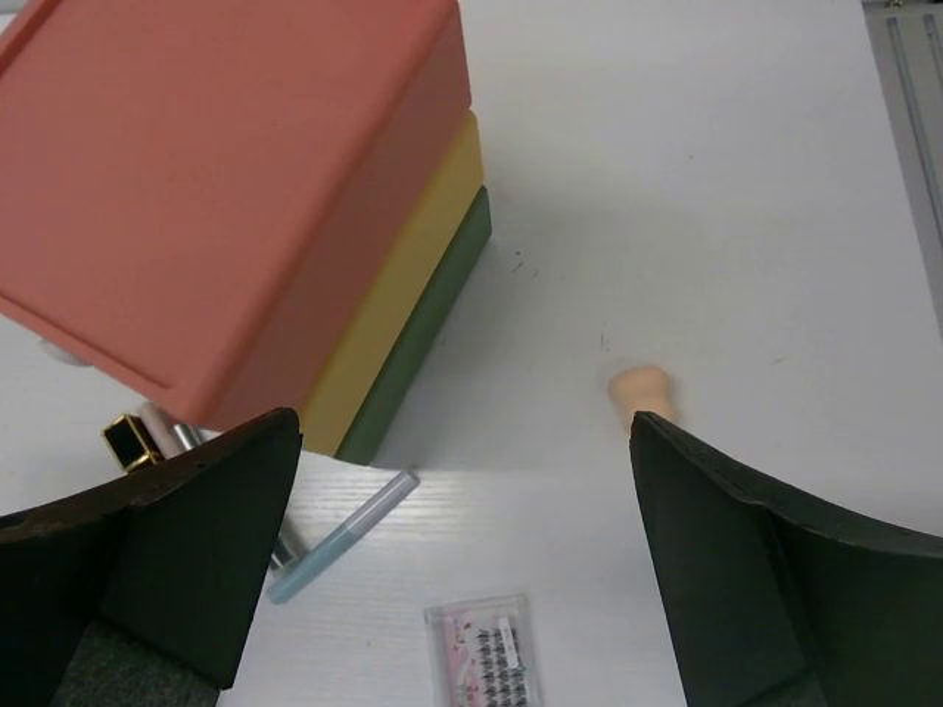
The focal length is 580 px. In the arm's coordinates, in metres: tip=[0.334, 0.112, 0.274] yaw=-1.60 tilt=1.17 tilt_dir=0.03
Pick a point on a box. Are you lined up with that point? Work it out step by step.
Box: at (324, 221)
Spot straight below the gripper: (524, 487)
Offset right in the picture ≈ -0.059 m
Offset up in the picture ≈ 0.083 m
Picture right, in the arm's axes = (cos(yaw), sin(yaw)) = (cos(-1.60), sin(-1.60)) = (-0.029, -1.000)
Picture up, in the arm's axes = (-sin(yaw), cos(yaw)) = (1.000, -0.029)
Move = offset right * picture right + offset up * picture up = -0.059 * (-0.029, -1.000) + 0.083 * (1.000, -0.029) = (0.085, 0.057) m
Target = tip + move = (0.334, 0.112) + (0.085, 0.057) = (0.419, 0.169) m
Length of the move = sqrt(0.085^2 + 0.057^2) = 0.102 m
Lined up (within 0.02 m)? 0.102 >= 0.02, so no
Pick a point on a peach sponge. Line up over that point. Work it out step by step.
Peach sponge: at (647, 392)
Spot straight below the gripper: (524, 487)
Offset right in the picture ≈ 0.082 m
Offset up in the picture ≈ 0.058 m
Picture right, in the arm's axes = (cos(yaw), sin(yaw)) = (cos(-1.60), sin(-1.60)) = (-0.029, -1.000)
Picture up, in the arm's axes = (-sin(yaw), cos(yaw)) = (1.000, -0.029)
Move = offset right * picture right + offset up * picture up = 0.082 * (-0.029, -1.000) + 0.058 * (1.000, -0.029) = (0.056, -0.084) m
Target = tip + move = (0.334, 0.112) + (0.056, -0.084) = (0.390, 0.028) m
Length of the move = sqrt(0.056^2 + (-0.084)^2) = 0.101 m
Lined up before the move (within 0.02 m)? 0.101 >= 0.02, so no
